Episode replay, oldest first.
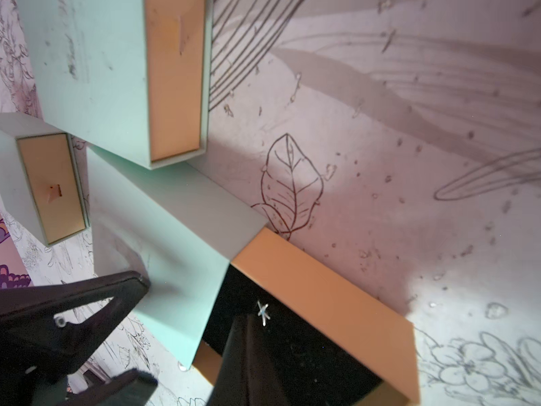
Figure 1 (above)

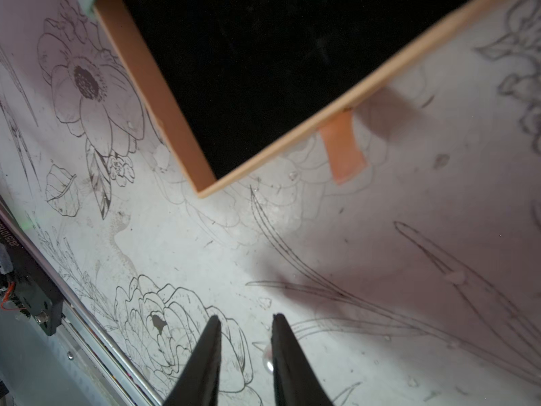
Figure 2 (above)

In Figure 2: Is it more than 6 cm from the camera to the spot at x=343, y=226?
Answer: Yep.
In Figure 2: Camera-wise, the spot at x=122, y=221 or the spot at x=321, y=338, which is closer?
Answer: The spot at x=321, y=338.
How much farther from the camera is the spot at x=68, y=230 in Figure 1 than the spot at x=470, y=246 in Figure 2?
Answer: 11.3 cm.
